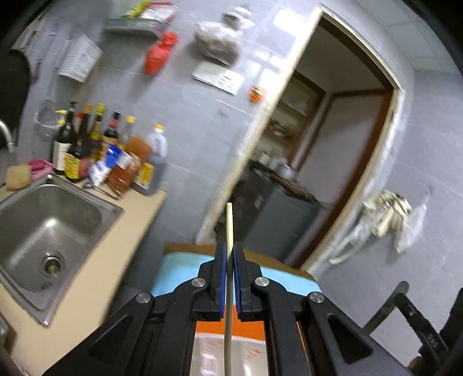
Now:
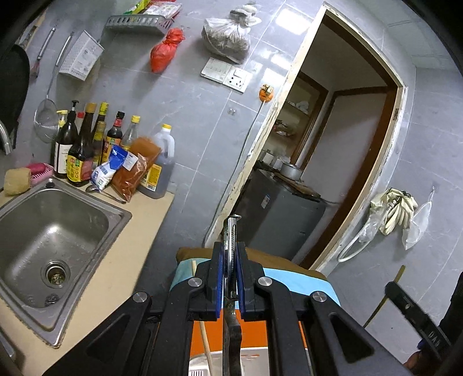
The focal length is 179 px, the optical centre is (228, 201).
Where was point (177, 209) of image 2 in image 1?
[169, 207]
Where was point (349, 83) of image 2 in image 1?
[347, 85]
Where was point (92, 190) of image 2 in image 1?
[88, 186]
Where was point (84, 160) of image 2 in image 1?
[81, 158]
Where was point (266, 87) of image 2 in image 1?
[256, 88]
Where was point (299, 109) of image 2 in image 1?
[297, 110]
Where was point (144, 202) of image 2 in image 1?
[137, 199]
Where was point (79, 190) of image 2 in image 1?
[76, 187]
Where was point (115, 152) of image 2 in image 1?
[110, 151]
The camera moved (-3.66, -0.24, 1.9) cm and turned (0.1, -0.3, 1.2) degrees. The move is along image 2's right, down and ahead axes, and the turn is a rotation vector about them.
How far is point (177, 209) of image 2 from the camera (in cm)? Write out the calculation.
In image 1: (169, 207)
Lens distortion: small
With the camera's turn undone = (169, 207) rotated by (-0.1, 0.3, -1.2) degrees = (170, 209)
Shift in x = 170 - 177 = -7 px, too small to triangulate
Depth by eye ≈ 71.8 cm
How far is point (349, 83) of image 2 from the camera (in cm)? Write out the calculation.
In image 1: (347, 85)
Lens distortion: too large to triangulate
Depth by eye ≈ 122.0 cm
